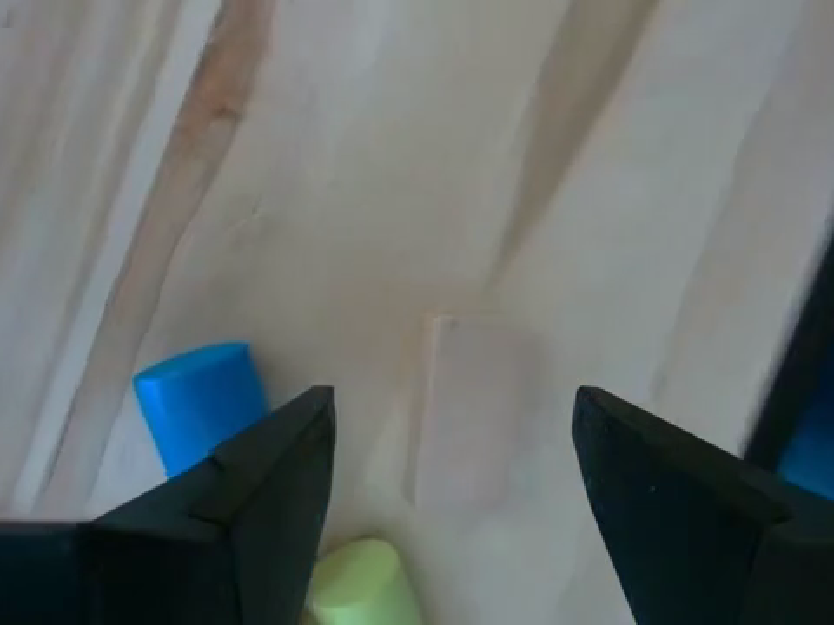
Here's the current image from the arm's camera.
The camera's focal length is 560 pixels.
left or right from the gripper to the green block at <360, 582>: left
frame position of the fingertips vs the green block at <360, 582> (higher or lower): higher
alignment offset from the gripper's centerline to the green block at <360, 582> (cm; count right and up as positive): -2.7, -8.1
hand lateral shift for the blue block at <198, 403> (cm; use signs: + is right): -6.7
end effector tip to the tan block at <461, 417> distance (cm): 8.6
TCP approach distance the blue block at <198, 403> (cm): 3.4
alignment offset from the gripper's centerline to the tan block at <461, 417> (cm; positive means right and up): 0.6, -4.3
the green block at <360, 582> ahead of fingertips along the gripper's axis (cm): 3.8
